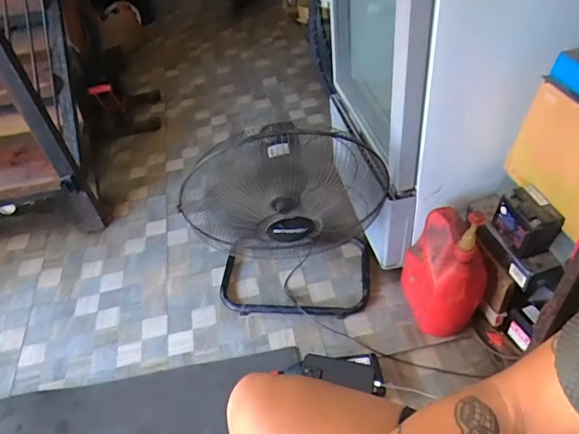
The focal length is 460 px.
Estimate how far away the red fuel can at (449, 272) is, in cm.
109.3
